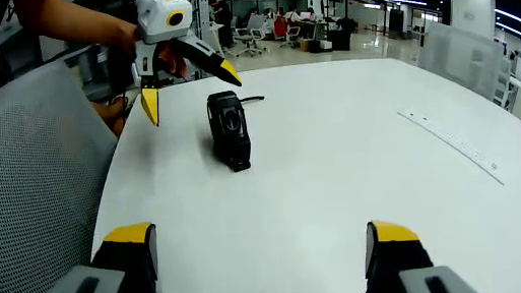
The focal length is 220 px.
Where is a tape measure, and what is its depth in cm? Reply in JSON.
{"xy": [230, 130], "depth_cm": 27.2}
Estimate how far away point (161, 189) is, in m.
0.250
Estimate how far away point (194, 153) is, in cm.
31.9
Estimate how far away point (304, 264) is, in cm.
16.4
